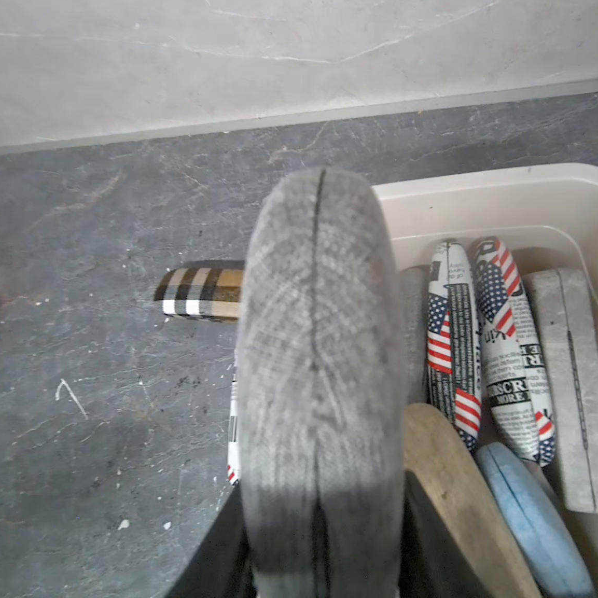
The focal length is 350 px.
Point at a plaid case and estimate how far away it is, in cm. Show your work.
Location: (196, 292)
Endpoints: (198, 267), (198, 318)
Size in the image = 318 - 267 = 51 px
Physical size ≈ 6.1 cm
Depth = focal length * physical size / size in the image = 350 * 6.1 / 51 = 41.9 cm
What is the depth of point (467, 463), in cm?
21.5
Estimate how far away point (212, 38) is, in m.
0.46
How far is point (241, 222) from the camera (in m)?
0.49
